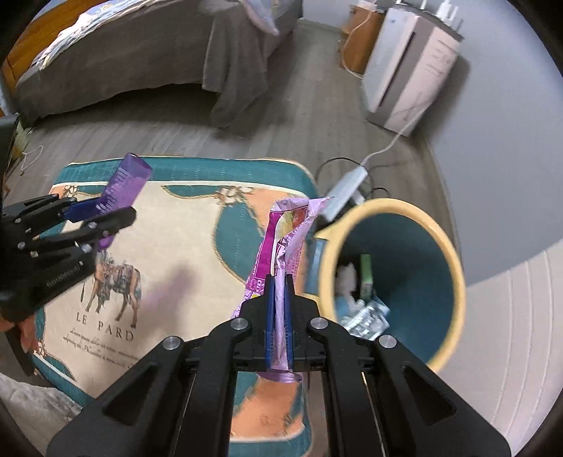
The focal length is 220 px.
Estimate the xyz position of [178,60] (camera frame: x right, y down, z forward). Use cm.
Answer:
(-32.3, -55.1, 48.2)

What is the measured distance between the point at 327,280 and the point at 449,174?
73.6cm

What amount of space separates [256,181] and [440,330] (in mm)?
362

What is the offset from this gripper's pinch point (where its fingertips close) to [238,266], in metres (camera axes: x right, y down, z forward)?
(-0.048, 0.007, 0.118)

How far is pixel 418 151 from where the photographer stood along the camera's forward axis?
78.3cm

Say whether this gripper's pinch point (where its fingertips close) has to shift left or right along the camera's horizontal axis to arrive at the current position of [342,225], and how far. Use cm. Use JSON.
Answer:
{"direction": "right", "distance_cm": 7.5}

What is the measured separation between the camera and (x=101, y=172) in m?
0.276

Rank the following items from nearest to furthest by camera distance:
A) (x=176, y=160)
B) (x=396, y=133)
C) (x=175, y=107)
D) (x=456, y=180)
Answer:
1. (x=176, y=160)
2. (x=456, y=180)
3. (x=175, y=107)
4. (x=396, y=133)

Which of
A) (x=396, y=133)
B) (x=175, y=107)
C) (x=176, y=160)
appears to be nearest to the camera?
(x=176, y=160)

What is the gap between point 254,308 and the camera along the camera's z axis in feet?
0.294

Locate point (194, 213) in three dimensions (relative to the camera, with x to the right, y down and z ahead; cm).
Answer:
(-11.2, -2.2, 27.3)

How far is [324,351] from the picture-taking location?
0.066 meters

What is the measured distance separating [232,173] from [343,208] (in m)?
0.354

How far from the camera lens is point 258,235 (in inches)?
10.48

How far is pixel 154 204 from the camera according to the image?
27.2cm

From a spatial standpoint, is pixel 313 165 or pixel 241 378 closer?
pixel 241 378

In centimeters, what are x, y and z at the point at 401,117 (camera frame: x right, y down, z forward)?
(53.8, -49.3, 74.1)

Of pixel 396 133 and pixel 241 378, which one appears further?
pixel 396 133

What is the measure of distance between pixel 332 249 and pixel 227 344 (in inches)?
7.22

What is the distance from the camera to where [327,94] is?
2.888 feet

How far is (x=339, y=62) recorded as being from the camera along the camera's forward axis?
3.811 feet

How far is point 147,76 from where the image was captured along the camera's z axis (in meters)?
0.531

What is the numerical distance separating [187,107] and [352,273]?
843 mm

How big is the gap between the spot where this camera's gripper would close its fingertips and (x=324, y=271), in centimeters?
10.2

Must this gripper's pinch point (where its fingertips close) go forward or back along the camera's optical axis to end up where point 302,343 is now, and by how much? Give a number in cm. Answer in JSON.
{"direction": "back", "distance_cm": 5.9}

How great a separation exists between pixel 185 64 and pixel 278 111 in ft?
1.319
